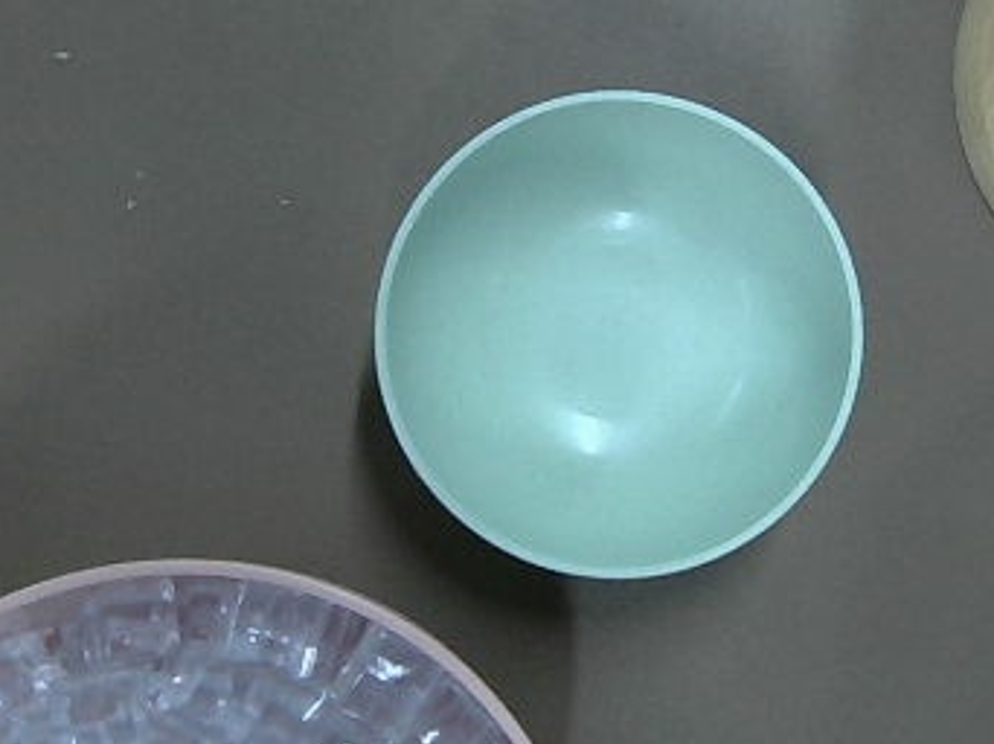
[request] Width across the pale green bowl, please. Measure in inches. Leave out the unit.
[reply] 5.2
